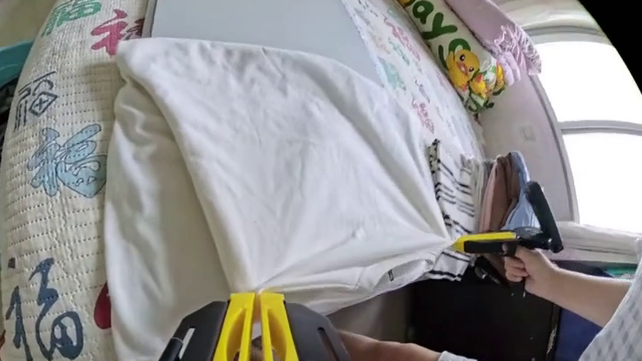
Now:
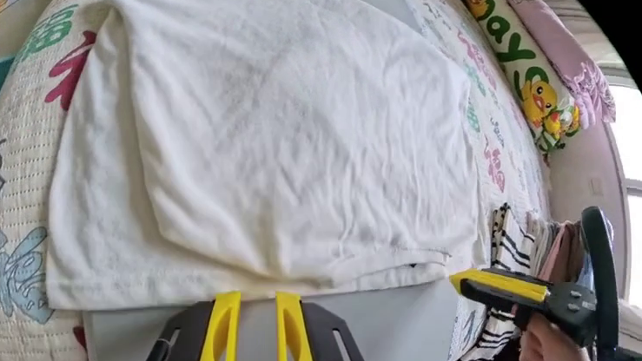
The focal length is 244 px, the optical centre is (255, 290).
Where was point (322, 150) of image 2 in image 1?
[295, 84]
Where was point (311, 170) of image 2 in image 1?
[291, 95]
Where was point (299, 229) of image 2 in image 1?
[290, 127]
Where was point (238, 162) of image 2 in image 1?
[246, 86]
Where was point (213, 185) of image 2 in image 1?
[233, 96]
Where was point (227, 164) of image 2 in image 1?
[240, 86]
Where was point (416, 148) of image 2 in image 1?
[355, 90]
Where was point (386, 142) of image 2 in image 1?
[334, 84]
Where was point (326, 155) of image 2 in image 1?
[298, 88]
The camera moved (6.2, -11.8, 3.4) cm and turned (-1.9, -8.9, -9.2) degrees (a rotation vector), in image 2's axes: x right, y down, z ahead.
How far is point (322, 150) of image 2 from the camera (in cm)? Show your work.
Match in image 1: (295, 84)
Lens distortion: too large to triangulate
Estimated depth ≈ 15.3 cm
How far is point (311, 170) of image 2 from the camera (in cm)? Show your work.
Match in image 1: (291, 95)
Lens distortion: too large to triangulate
Estimated depth ≈ 15.4 cm
